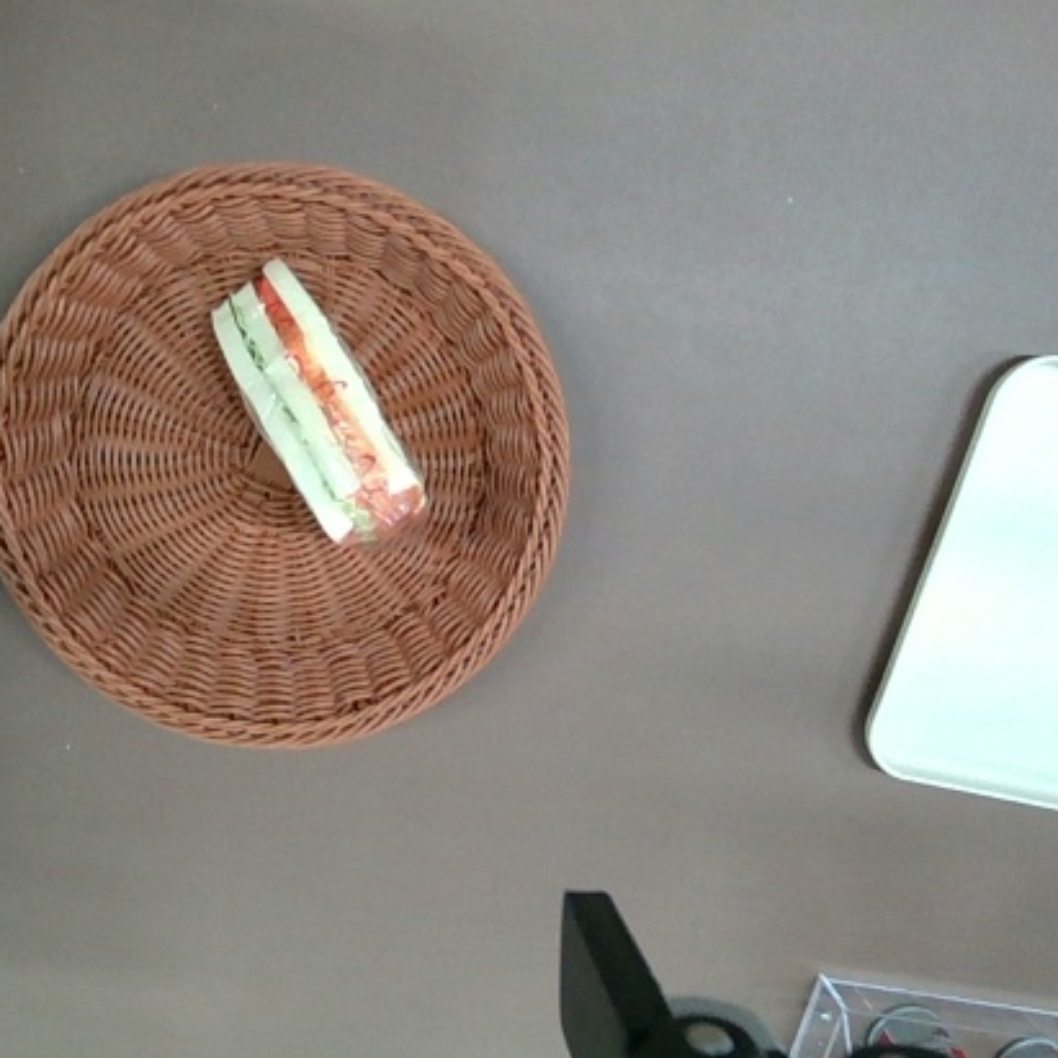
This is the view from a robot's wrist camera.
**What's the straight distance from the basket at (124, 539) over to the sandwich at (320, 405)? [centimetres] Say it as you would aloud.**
Sixteen centimetres

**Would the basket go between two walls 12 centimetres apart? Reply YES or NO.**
NO

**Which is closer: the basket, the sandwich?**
The sandwich

